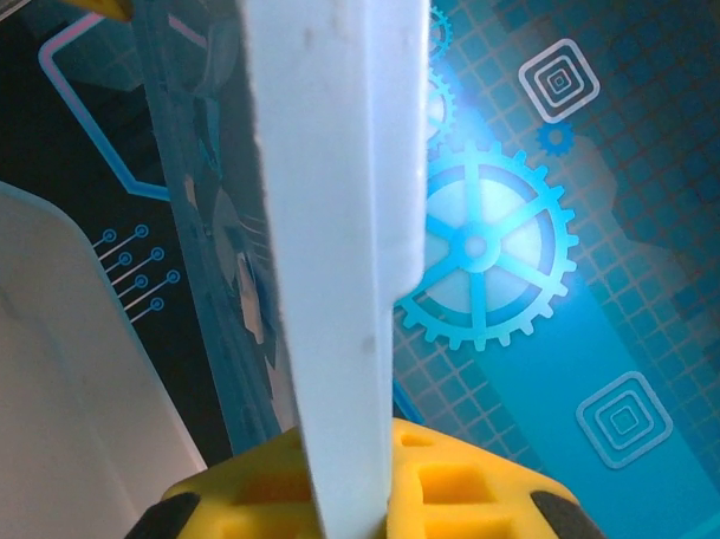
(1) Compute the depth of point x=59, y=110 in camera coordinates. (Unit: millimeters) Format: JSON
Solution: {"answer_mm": 598}
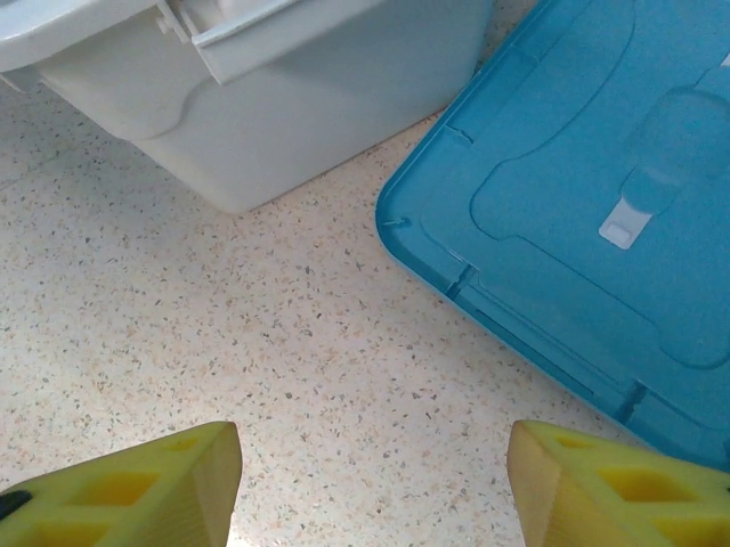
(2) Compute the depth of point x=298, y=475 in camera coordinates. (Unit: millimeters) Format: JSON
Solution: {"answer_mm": 237}
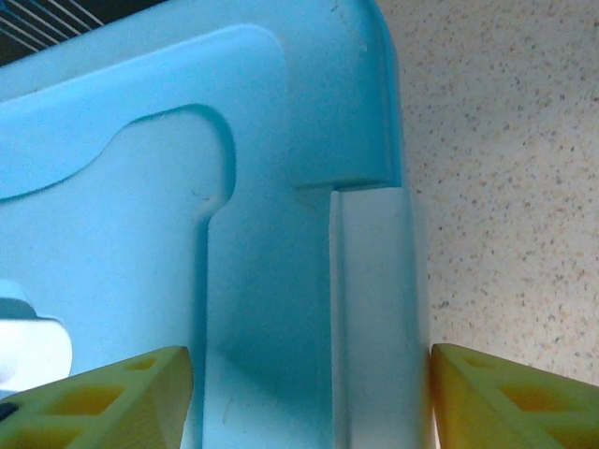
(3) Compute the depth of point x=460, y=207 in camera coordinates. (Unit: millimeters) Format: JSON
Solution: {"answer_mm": 244}
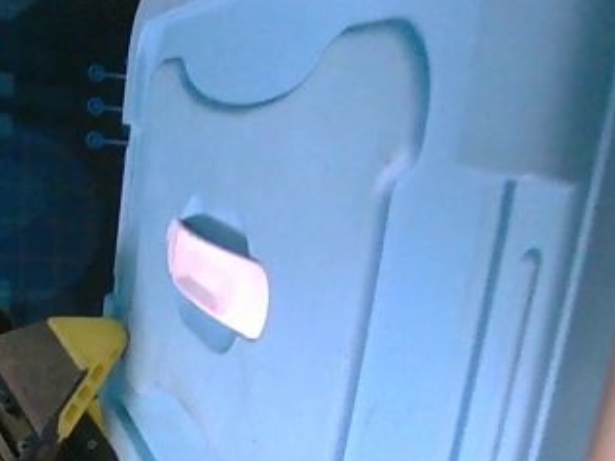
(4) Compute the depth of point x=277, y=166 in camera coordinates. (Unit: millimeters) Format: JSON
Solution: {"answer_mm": 232}
